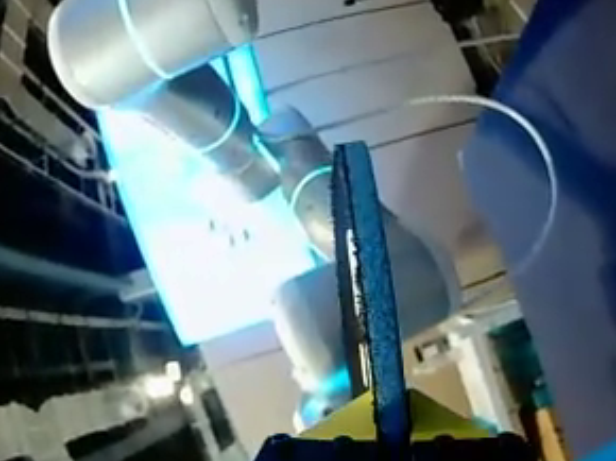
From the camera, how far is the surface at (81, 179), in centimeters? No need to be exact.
595 centimeters.
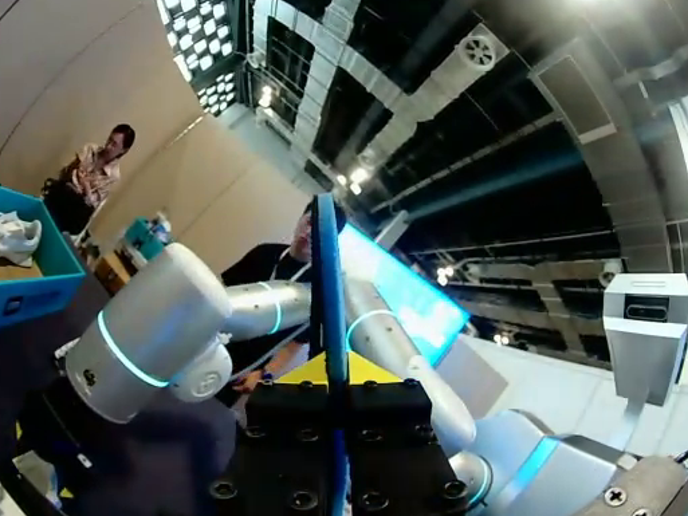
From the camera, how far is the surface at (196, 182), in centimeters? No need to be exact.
217 centimeters.
